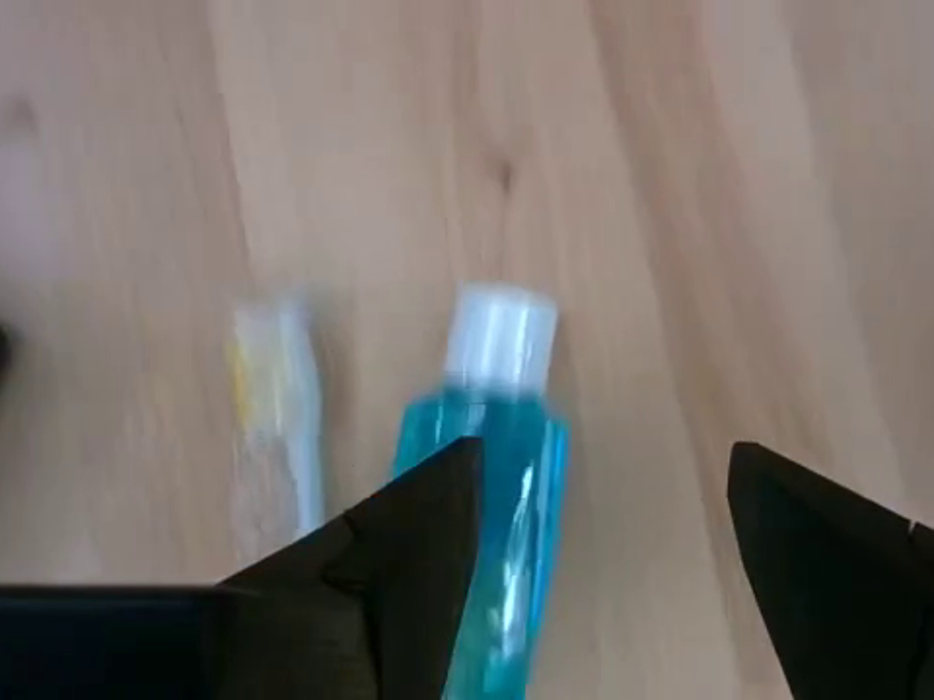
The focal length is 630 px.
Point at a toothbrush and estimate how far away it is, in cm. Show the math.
Pixel: (271, 352)
Endpoints: (242, 425), (319, 414)
Size in the image = √((319 − 242)² + (425 − 414)²) = 78 px
Physical size ≈ 1.9 cm
Distance = focal length × physical size / size in the image = 630 × 1.9 / 78 = 15.3 cm
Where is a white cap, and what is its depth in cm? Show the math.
Pixel: (504, 323)
Endpoints: (450, 329), (551, 347)
Size in the image = √((551 − 450)² + (347 − 329)²) = 103 px
Physical size ≈ 2.4 cm
Distance = focal length × physical size / size in the image = 630 × 2.4 / 103 = 14.7 cm
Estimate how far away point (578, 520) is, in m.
0.153
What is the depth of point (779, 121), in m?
0.162
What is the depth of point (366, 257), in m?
0.159
